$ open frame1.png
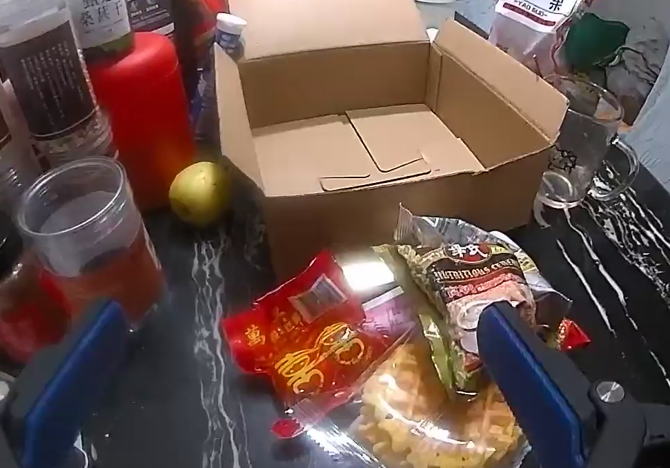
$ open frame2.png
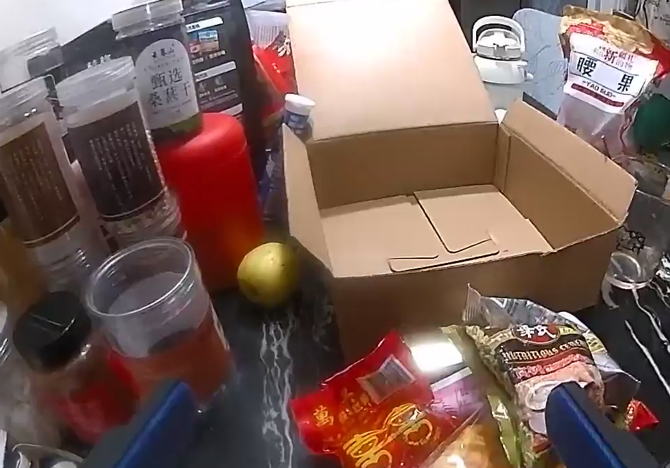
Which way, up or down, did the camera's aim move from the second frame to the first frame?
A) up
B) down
B

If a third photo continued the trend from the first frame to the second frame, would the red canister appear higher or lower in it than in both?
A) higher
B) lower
B

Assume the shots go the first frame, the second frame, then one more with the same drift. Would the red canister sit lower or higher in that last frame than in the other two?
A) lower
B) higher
A

